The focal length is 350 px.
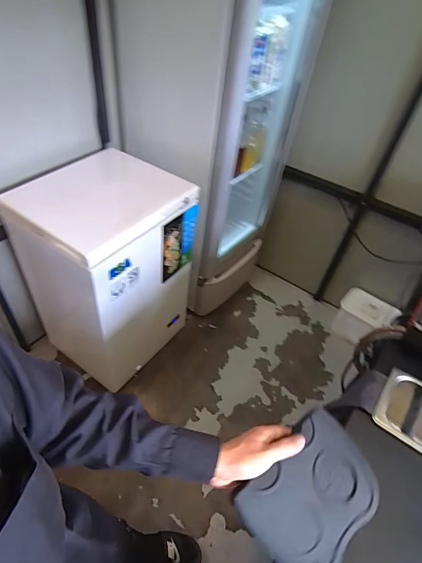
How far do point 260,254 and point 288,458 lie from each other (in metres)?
1.906

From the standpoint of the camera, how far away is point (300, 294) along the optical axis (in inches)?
90.97

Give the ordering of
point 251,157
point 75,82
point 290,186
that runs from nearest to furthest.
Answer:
1. point 75,82
2. point 251,157
3. point 290,186

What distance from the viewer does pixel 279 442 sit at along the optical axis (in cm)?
48.8

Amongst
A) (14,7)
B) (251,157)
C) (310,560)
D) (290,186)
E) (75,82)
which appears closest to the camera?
(310,560)

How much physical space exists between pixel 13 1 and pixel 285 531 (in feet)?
4.511

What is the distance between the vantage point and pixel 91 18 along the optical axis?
1.158 m

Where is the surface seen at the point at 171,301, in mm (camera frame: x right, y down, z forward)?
(-195, 99, 1657)

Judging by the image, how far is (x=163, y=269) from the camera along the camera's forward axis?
4.747 ft

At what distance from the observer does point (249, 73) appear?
135.8 cm

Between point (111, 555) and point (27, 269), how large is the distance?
3.795 feet

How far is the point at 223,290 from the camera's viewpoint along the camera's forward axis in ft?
7.127

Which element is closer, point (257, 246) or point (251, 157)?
point (251, 157)

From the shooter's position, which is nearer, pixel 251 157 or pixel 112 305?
pixel 112 305

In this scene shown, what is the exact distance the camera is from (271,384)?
1792 mm

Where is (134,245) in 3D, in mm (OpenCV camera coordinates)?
(-259, -117, 1162)

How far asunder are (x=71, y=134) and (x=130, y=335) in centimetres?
88.1

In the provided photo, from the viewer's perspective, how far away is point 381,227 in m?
1.754

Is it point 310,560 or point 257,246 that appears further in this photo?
point 257,246

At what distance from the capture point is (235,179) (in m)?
1.763

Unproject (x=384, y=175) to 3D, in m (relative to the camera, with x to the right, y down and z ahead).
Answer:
(0.872, -0.531, 1.885)

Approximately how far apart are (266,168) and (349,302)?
886 millimetres

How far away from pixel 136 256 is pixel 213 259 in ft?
2.396
